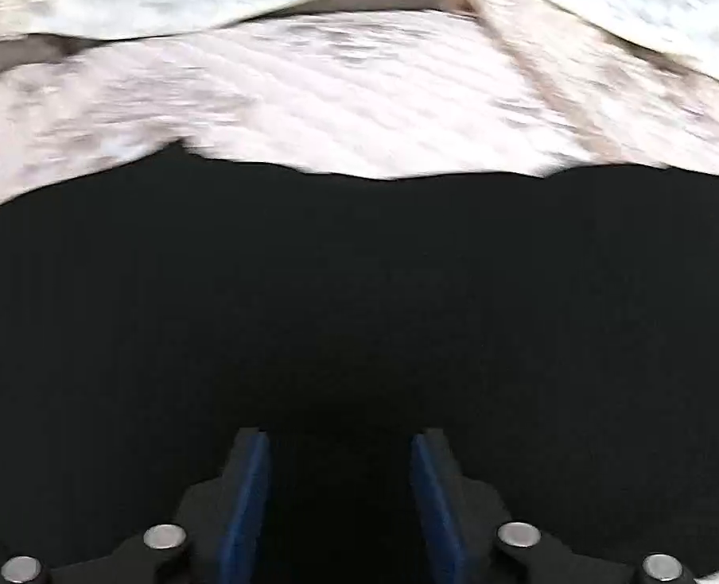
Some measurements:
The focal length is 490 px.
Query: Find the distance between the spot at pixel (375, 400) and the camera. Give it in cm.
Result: 15.5 cm.
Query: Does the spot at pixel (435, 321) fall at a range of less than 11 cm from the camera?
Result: No.
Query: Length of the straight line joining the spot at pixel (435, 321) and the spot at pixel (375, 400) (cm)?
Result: 3.7 cm.
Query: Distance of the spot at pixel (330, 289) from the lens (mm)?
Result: 184 mm.
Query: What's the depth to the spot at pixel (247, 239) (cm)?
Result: 20.5 cm.
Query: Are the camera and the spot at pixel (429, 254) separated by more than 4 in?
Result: Yes.
